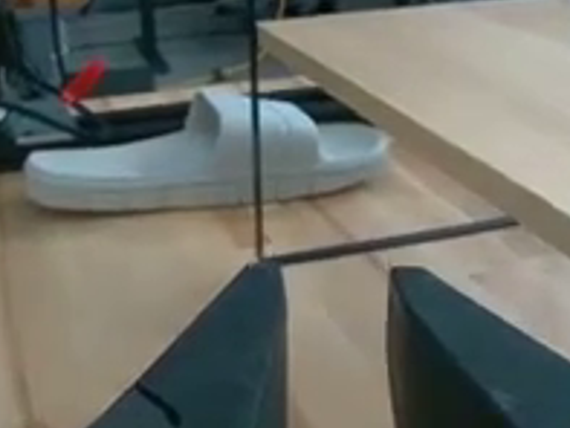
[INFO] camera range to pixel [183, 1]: 445.4 cm
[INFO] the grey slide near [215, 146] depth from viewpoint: 66.2 cm
